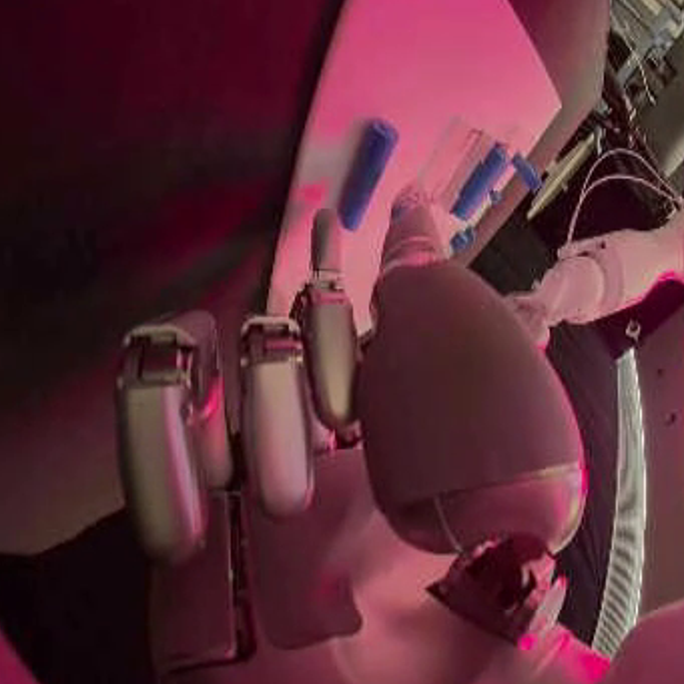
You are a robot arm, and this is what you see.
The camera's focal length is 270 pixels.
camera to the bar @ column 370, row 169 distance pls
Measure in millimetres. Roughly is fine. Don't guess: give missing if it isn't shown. About 109mm from the camera.
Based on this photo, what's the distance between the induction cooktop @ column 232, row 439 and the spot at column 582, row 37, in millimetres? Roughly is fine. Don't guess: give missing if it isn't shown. missing
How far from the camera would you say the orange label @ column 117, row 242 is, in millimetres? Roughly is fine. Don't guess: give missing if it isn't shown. missing
